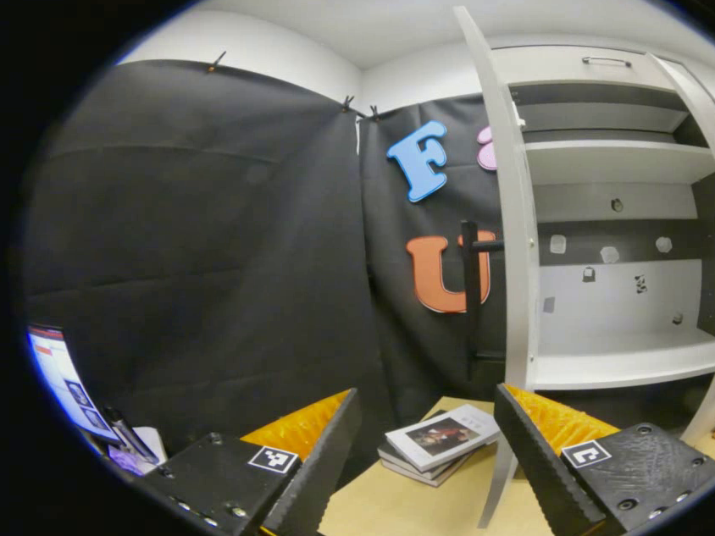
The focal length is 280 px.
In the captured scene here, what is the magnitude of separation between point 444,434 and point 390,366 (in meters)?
0.542

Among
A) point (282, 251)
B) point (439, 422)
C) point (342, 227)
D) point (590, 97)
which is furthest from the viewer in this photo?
point (342, 227)

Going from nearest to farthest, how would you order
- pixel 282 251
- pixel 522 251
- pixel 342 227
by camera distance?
pixel 522 251 < pixel 282 251 < pixel 342 227

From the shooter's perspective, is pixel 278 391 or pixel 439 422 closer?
pixel 439 422

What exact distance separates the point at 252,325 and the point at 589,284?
903mm

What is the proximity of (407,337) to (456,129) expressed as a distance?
94.1 cm

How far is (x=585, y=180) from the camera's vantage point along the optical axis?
1.394 ft

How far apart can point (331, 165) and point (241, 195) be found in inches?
14.51

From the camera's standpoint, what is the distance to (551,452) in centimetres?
5.2

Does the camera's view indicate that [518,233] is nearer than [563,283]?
Yes

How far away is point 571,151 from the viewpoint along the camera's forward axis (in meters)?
0.308

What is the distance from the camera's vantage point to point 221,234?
0.694m

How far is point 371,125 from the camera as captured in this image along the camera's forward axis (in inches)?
40.81

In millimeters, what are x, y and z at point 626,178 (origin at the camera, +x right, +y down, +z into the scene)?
(578, -247, 346)

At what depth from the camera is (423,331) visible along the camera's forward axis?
963 mm

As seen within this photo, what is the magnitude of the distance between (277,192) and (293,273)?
288mm

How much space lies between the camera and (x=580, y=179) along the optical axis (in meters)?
0.427

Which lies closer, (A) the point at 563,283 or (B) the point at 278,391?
(A) the point at 563,283

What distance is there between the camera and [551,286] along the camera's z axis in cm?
51.5

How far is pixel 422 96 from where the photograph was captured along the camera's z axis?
0.988 m

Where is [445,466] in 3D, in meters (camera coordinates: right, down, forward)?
(0.155, 0.508, 0.427)

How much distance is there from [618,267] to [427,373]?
2.670 ft

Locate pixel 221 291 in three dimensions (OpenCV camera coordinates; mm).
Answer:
(-387, 70, 691)
